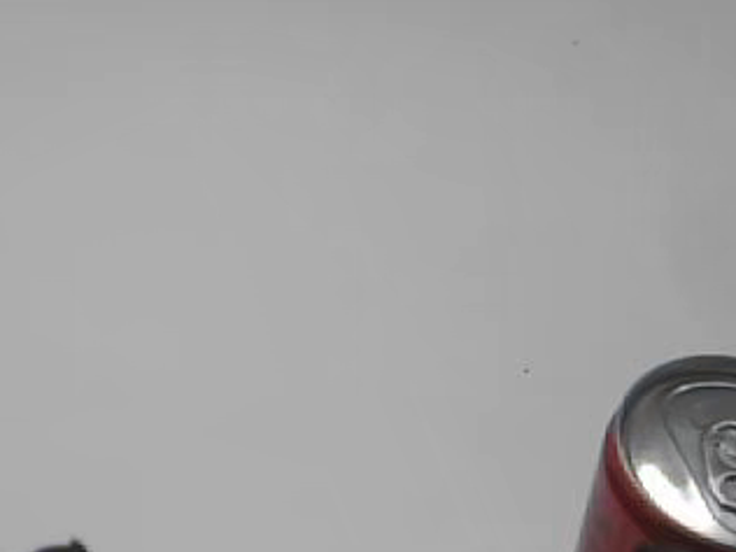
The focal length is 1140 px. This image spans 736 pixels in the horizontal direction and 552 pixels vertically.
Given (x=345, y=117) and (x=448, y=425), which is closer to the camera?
(x=448, y=425)

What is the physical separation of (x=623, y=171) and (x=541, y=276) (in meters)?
0.085

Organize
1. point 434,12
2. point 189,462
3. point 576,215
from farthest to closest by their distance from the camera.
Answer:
point 434,12
point 576,215
point 189,462

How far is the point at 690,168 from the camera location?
54.7 cm

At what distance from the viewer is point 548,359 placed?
46.0 cm

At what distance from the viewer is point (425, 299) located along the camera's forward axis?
1.592 feet

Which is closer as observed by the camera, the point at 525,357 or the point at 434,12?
the point at 525,357

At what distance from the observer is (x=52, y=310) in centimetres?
47.9

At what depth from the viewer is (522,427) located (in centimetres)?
43.7

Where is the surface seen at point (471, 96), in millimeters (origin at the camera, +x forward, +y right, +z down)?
(591, 53, -92)

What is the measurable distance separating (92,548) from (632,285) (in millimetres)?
247

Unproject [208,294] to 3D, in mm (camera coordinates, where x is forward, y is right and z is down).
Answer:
(487, -68, 8)

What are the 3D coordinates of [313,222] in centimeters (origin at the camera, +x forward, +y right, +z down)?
(52.1, -2.5, -2.4)

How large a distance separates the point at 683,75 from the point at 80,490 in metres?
0.374

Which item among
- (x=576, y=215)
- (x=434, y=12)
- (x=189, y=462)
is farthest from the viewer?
(x=434, y=12)

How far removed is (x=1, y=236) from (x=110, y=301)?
69 millimetres

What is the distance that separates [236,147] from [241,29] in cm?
10.7

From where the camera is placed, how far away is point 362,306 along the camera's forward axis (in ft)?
1.581

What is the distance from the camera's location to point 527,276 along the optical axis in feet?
1.621

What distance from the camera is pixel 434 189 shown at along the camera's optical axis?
0.537 meters

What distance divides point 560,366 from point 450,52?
22.9 cm

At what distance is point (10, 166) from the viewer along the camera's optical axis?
0.551 meters
